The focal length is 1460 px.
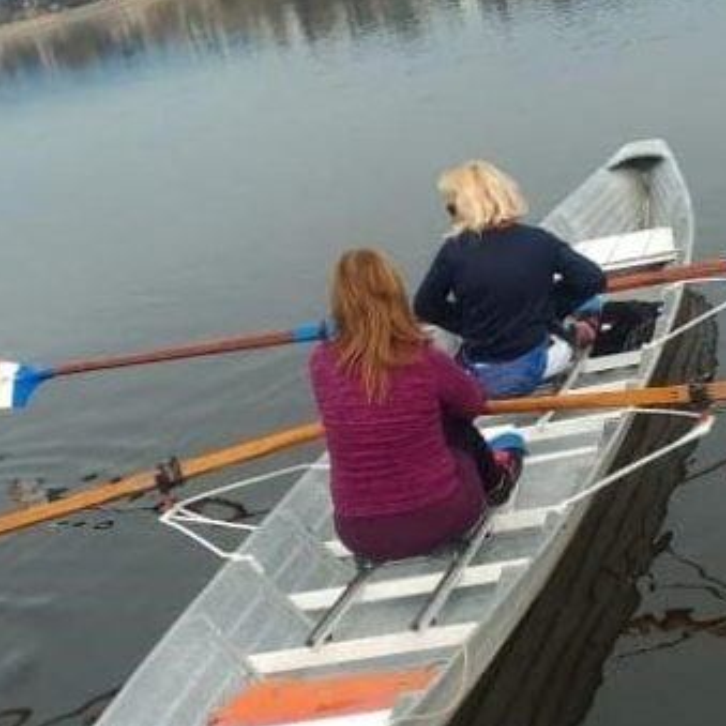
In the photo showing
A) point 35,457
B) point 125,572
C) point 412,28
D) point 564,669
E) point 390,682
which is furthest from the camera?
point 412,28

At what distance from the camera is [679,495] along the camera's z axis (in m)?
10.3

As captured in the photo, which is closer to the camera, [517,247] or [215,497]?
[517,247]

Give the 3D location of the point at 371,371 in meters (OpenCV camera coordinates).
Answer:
(0.05, 0.05, 7.56)

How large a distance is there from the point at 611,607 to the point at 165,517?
2.87 metres

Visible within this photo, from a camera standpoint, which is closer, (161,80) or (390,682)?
(390,682)

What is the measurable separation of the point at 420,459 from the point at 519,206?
8.16 ft

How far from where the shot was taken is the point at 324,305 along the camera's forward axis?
18.9 meters

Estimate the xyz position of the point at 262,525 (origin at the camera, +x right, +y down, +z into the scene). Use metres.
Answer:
(-0.61, 0.99, 8.95)

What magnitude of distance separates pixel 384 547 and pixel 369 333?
1397 mm

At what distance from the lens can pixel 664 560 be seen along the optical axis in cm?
947

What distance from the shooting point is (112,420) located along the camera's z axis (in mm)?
15052

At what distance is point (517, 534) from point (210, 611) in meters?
2.06

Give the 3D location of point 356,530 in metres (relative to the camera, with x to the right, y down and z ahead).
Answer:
(-0.03, 0.94, 8.21)

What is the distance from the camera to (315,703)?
721 centimetres

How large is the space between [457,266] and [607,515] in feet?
6.73

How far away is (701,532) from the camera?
382 inches

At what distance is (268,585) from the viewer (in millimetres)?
8542

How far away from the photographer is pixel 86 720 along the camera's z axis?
932 centimetres

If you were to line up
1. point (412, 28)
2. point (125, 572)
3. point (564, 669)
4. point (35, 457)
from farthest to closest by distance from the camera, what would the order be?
point (412, 28)
point (35, 457)
point (125, 572)
point (564, 669)

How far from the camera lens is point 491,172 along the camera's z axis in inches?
380

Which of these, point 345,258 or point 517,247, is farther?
point 517,247

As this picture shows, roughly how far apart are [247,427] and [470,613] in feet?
20.5
